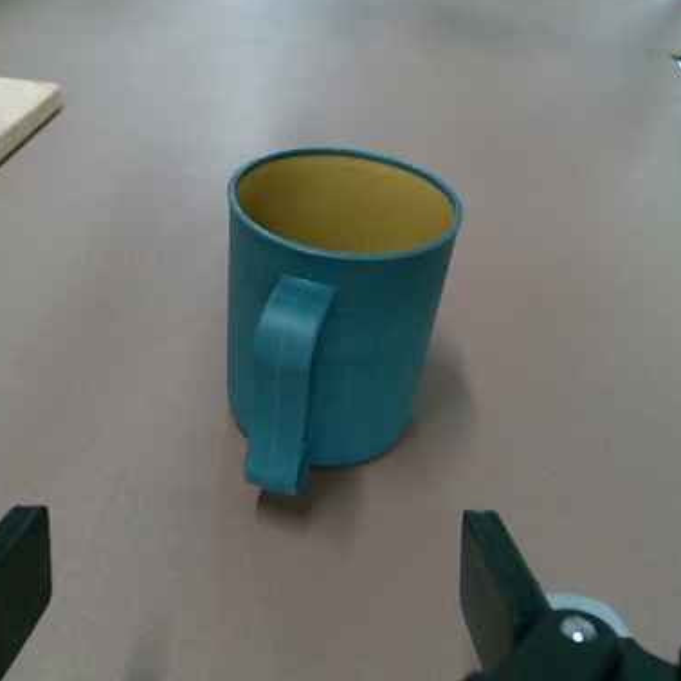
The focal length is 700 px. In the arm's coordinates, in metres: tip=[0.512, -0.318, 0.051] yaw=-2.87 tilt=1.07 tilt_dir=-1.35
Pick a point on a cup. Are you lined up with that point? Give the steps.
Cup: pixel (343, 307)
Where the gripper would land if lowered straight down: (251, 649)
Offset right in the image ≈ 0.022 m
Offset up in the image ≈ 0.068 m
Image right, in the arm's axes = (cos(yaw), sin(yaw)) = (cos(-2.87), sin(-2.87)) = (-0.963, -0.268)
Image up, in the arm's axes = (-sin(yaw), cos(yaw)) = (0.268, -0.963)
Move = offset right * image right + offset up * image up = 0.022 * (-0.963, -0.268) + 0.068 * (0.268, -0.963) = (-0.003, -0.071) m
Target = tip + move = (0.512, -0.318) + (-0.003, -0.071) = (0.509, -0.389) m
Distance to move = sqrt((-0.003)^2 + (-0.071)^2) = 0.071 m
Lined up (within 0.02 m)? 0.071 >= 0.02, so no
